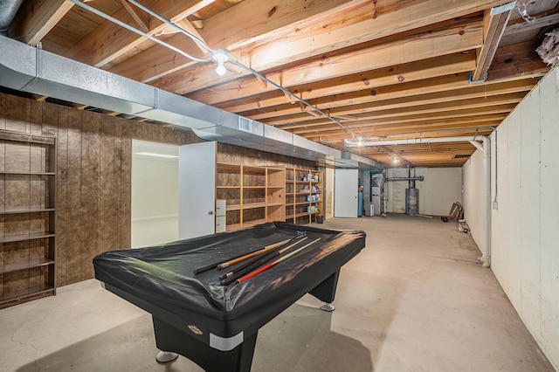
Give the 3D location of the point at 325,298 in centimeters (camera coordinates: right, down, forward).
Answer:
(48, 116, 260)

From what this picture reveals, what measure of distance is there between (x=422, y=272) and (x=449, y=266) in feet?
2.07

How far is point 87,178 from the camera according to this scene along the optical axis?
3391mm

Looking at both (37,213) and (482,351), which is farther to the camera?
(37,213)

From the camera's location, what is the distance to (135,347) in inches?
79.0

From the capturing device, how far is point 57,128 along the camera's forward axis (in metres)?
3.14

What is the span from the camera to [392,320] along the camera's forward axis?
8.00ft

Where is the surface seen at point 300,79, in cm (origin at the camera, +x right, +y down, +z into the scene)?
(20, -106, 248)

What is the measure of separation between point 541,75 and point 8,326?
516cm

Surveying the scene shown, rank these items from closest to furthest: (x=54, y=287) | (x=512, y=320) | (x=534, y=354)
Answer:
(x=534, y=354) → (x=512, y=320) → (x=54, y=287)

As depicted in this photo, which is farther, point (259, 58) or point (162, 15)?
point (259, 58)

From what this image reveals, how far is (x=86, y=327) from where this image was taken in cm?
228

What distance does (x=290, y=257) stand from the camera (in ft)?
6.44

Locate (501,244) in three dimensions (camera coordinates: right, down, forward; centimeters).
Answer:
(294, 78, 332)

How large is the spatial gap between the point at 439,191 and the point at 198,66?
1125 cm

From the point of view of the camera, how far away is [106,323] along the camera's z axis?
235cm

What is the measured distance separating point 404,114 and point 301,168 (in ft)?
13.1

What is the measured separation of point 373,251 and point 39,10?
532cm

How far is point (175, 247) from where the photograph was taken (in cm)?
210

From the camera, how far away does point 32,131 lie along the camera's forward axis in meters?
2.95

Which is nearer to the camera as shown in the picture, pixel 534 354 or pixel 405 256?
pixel 534 354

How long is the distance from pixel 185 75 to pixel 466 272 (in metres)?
4.69

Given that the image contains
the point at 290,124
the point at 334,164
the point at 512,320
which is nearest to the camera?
the point at 512,320
